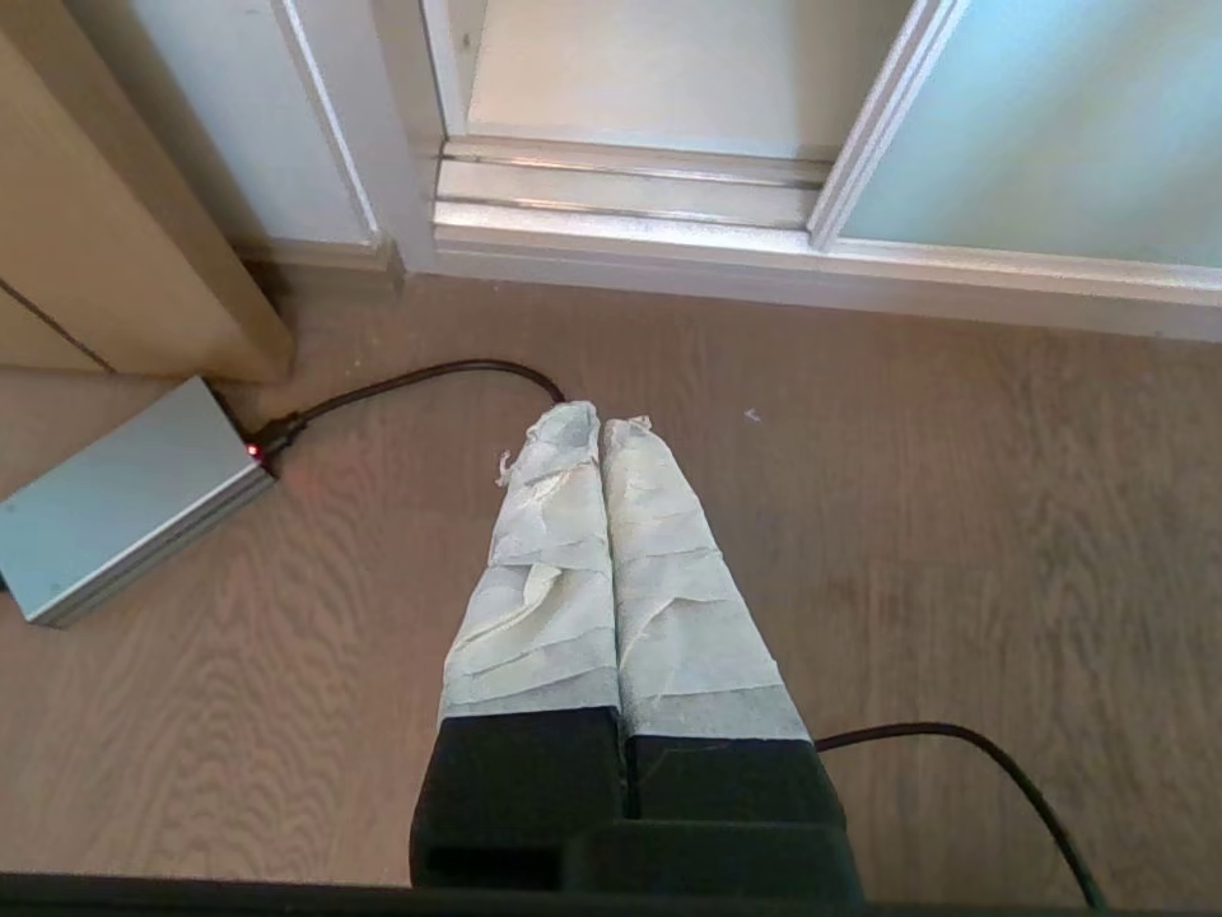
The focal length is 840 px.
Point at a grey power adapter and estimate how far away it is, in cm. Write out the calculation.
Pixel: (152, 485)
Edge pixels: (7, 582), (236, 425)
Apparent span = √((236 - 7)² + (582 - 425)²) = 278 px
True span ≈ 21.1 cm
Distance from the camera = focal length × true span / apparent span = 840 × 21.1 / 278 = 63.8 cm
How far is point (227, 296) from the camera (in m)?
0.586
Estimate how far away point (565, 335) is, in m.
0.750
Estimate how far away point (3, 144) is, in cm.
41.6
